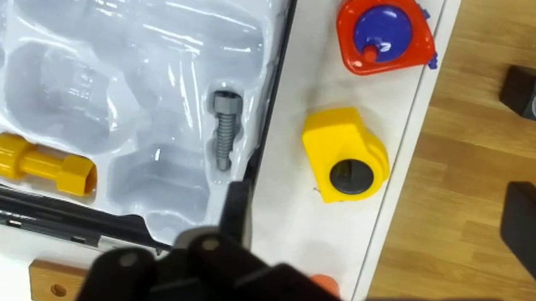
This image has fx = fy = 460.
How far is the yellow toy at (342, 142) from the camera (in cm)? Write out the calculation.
Physical size ≈ 6.7 cm
Endpoints: (331, 110), (362, 199)
Size in pixels = √((362 - 331)² + (199 - 110)²) = 94 px
Distance = focal length × physical size / size in pixels = 460 × 6.7 / 94 = 32.8 cm
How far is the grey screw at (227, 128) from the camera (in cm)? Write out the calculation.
Physical size ≈ 5.3 cm
Endpoints: (227, 91), (227, 170)
Size in pixels = 170 - 91 = 79 px
Distance = focal length × physical size / size in pixels = 460 × 5.3 / 79 = 30.9 cm
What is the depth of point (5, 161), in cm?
30.6
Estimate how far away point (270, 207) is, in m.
0.38
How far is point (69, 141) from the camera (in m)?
0.31
